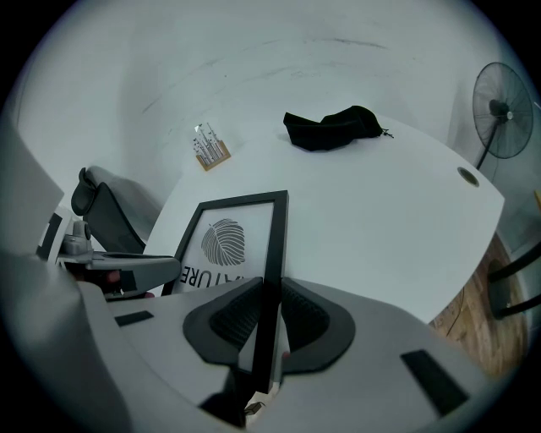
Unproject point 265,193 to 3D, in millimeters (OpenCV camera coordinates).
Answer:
(-6, -26, 155)

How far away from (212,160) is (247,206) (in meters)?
0.354

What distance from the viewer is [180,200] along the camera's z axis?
0.344 metres

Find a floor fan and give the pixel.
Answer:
[505,111]

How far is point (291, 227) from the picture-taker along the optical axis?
178 millimetres

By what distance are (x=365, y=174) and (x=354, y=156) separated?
0.067 meters

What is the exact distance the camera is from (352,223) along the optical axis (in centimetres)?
15.3

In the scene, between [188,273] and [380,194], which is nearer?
[188,273]

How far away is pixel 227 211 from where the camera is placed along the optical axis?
15.8 cm

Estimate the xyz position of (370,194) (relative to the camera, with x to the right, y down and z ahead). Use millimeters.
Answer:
(155, -31, 168)

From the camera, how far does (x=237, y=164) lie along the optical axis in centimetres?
35.9

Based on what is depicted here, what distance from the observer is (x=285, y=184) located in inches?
9.36

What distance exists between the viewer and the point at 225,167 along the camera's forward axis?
0.373 metres

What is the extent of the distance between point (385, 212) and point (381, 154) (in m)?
0.169

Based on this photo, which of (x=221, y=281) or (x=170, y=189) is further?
(x=170, y=189)

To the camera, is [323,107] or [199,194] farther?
[323,107]

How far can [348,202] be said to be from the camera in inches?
6.82

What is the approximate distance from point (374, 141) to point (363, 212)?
24.4 centimetres
